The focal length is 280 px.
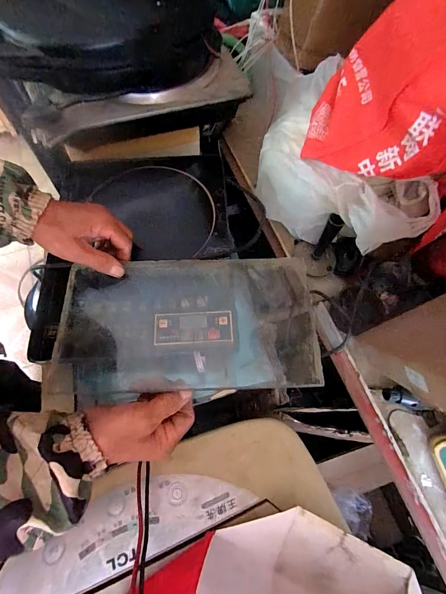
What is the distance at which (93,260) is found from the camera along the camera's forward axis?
34.6 cm

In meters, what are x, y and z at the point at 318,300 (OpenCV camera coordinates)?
(0.173, 0.007, 0.505)

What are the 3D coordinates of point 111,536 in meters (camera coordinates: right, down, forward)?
(-0.126, 0.271, 0.317)

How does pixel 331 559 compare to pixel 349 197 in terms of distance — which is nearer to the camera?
pixel 331 559

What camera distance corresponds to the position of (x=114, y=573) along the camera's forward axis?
0.988 ft

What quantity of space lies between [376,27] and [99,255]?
0.42 m

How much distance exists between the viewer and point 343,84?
374 millimetres

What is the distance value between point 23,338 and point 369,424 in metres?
1.39

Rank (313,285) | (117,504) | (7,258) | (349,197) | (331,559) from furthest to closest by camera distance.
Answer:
(7,258) > (313,285) > (349,197) > (117,504) > (331,559)

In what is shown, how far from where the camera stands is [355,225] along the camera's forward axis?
1.383 ft

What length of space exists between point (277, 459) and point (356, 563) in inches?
4.82

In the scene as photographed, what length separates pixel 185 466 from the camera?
1.180ft

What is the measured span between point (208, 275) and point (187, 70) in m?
0.43

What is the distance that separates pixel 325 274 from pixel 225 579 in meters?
0.46

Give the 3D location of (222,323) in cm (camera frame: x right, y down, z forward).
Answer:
(0.0, 3.3, 35.0)

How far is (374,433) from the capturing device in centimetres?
45.1

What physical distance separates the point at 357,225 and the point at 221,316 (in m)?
0.25

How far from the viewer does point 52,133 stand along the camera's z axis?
1.533ft

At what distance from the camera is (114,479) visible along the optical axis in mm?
347

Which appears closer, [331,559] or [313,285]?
[331,559]

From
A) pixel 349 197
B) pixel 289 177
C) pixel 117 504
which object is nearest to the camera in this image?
pixel 117 504

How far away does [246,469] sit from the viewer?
362 millimetres

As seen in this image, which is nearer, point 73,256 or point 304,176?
point 73,256
